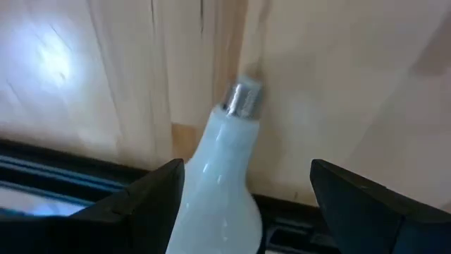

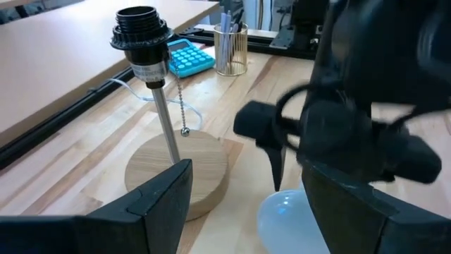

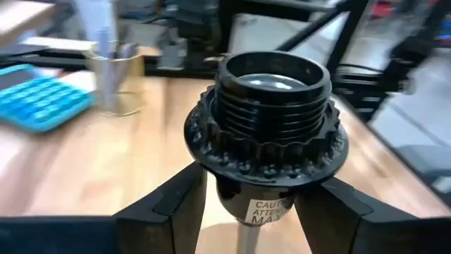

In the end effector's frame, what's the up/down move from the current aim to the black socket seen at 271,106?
Up by 3.9 cm.
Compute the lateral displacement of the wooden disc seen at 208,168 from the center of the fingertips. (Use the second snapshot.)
Left by 3.5 cm.
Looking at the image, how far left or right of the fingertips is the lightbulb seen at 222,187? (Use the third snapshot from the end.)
Left by 1.4 cm.
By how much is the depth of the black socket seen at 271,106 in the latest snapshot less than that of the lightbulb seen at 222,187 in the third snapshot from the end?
8.9 cm.
